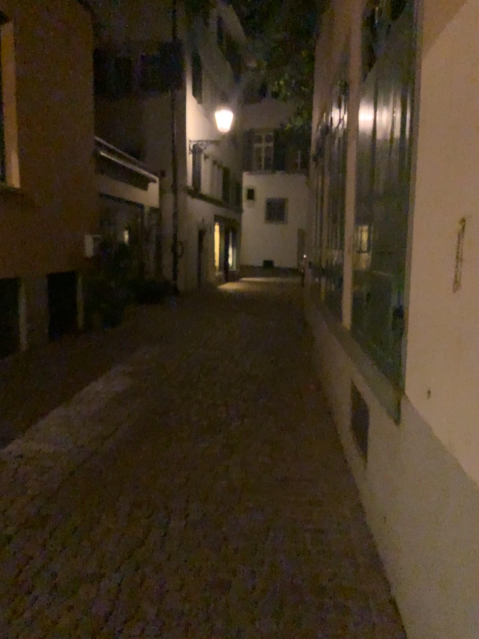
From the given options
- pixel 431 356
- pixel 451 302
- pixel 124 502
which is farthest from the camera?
pixel 124 502

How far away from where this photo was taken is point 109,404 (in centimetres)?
491

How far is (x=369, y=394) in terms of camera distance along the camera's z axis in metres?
2.95

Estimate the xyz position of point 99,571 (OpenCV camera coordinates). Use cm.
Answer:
(-65, 121, 251)

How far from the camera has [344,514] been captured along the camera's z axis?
296 cm

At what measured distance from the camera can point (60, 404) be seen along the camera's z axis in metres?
4.86

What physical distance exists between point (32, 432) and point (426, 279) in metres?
3.43

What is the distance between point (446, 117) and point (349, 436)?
2.30 meters

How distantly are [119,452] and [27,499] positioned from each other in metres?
0.80

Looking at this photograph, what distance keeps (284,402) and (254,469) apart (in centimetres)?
149

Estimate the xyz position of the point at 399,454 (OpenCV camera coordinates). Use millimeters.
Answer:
(660, 582, 2213)

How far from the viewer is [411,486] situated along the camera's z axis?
200cm

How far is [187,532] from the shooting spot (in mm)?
2812

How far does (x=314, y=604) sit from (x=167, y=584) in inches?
25.7

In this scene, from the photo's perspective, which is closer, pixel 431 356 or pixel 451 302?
pixel 451 302

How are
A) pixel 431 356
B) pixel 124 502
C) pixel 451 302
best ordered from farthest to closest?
pixel 124 502 → pixel 431 356 → pixel 451 302

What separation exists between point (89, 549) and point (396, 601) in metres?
1.48

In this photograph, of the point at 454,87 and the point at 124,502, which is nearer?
the point at 454,87

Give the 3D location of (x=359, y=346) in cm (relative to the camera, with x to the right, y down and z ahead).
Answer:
(71, 20, 319)

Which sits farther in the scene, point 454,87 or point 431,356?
point 431,356

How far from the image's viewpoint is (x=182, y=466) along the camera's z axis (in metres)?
3.62

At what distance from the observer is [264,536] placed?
275 centimetres

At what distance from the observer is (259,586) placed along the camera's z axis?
2373mm
